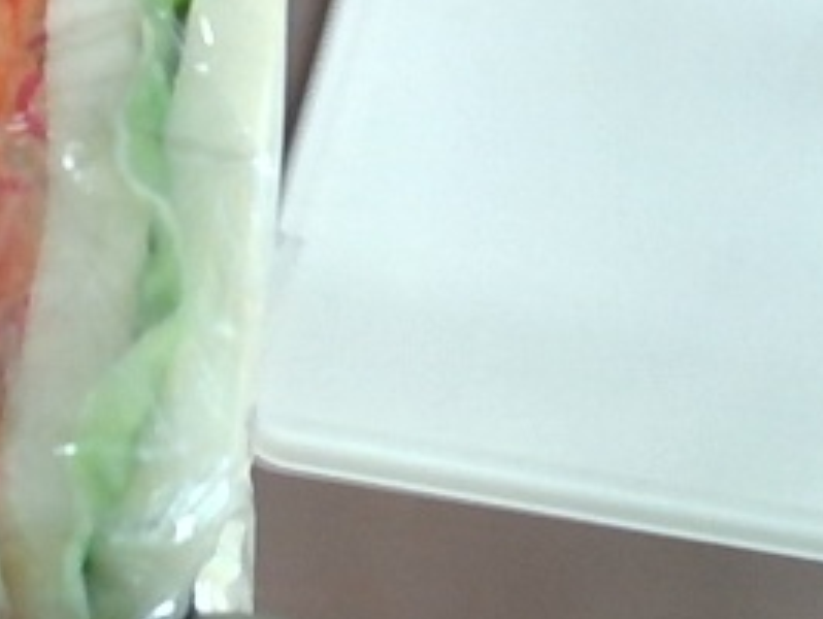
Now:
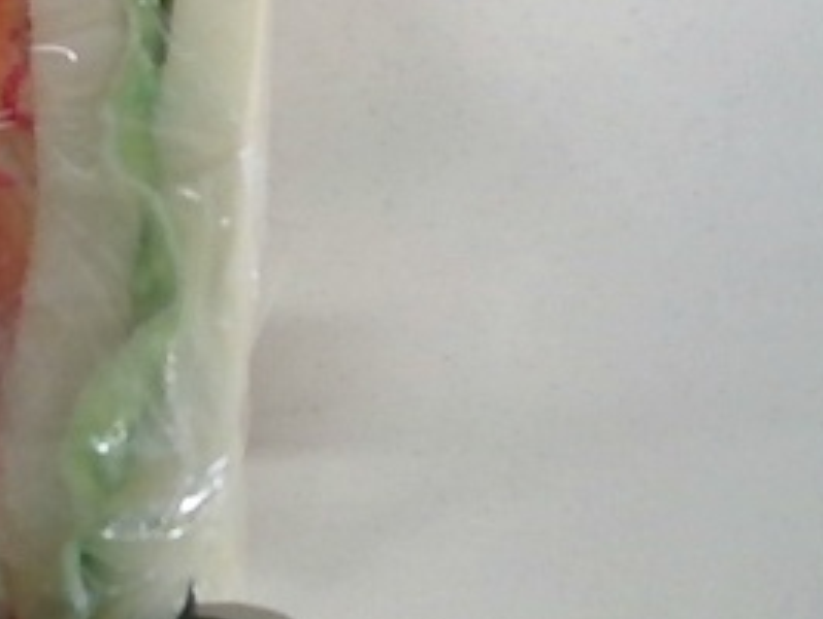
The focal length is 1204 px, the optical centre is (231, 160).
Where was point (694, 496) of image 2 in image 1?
[645, 390]
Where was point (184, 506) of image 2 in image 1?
moved
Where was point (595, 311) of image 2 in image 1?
[625, 289]
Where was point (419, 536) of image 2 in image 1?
[517, 381]
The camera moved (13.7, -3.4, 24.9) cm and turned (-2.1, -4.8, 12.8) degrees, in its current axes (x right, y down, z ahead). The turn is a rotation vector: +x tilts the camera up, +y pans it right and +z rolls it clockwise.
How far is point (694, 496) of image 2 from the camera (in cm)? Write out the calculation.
Same point in image 1: (645, 390)
Lens distortion: small
Without the rotation = (645, 390) rotated by (2.1, 4.8, -12.8) degrees = (796, 241)
Shift in y = 241 − 496 = -255 px
Pixels from centre = 241 − 160 = 81 px
Depth = (focal length × move down − pixels from centre × move ahead) ÷ shift = (1204 × (-3.4) − 81 × 24.9) ÷ (-255) = (-4093.6 − 2016.9) ÷ (-255) = -6110.5 ÷ (-255) = 24.0 cm
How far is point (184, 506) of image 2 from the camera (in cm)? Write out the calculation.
Same point in image 1: it moved, so can't triangulate
Depth ≈ 11.3 cm
